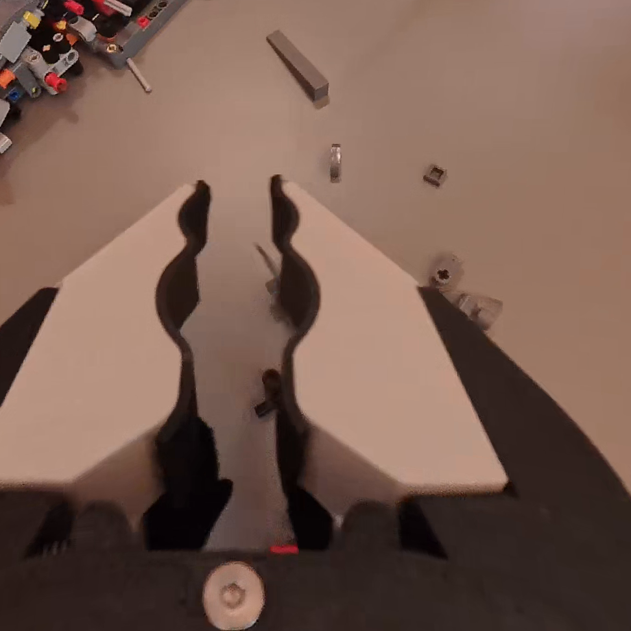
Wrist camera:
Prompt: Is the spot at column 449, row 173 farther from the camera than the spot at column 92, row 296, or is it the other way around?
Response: The spot at column 449, row 173.

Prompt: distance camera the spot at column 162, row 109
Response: Around 0.246 meters.

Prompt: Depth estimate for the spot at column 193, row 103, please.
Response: Around 0.247 meters.

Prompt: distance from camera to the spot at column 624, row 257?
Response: Around 0.235 meters.

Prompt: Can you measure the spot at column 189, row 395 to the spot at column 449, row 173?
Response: Around 0.199 meters.

